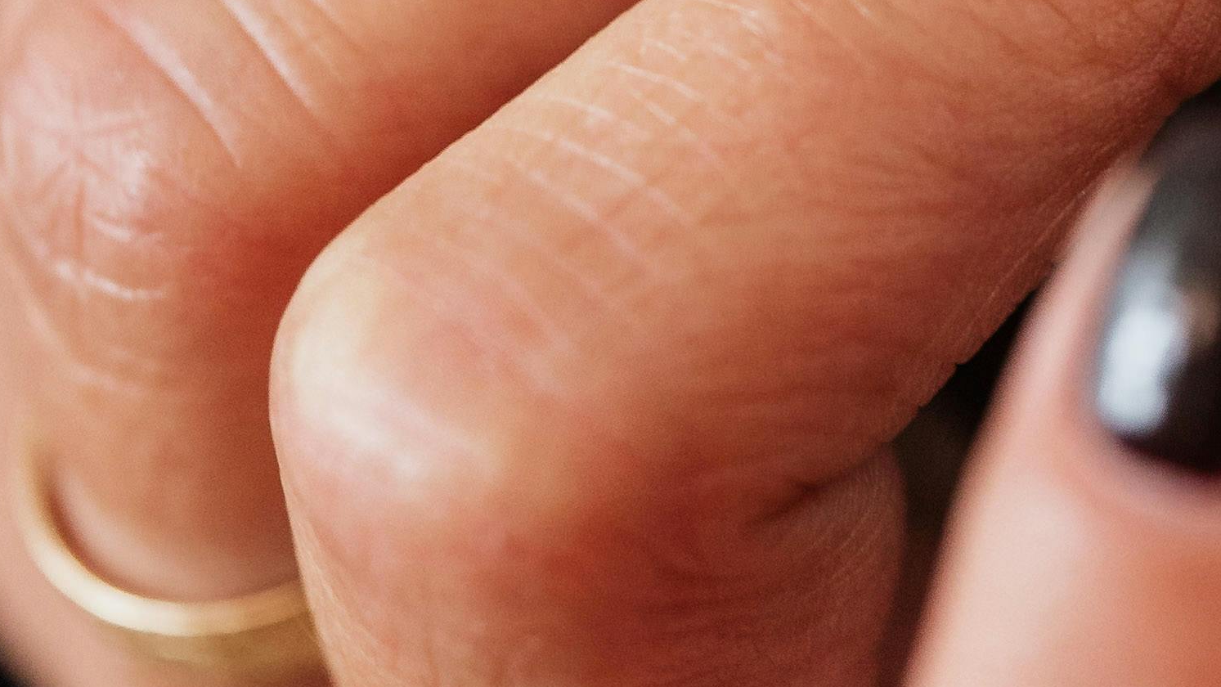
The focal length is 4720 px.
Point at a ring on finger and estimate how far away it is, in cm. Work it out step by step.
Location: (163, 617)
Endpoints: (11, 509), (303, 671)
Span in pixels = sqrt((303 - 11)^2 + (671 - 509)^2) = 334 px
True span: about 1.8 cm
Depth = focal length * true span / span in pixels = 4720 * 1.8 / 334 = 25.4 cm
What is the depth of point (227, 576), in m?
0.252
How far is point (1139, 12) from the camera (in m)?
0.209
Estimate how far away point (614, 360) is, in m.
0.207
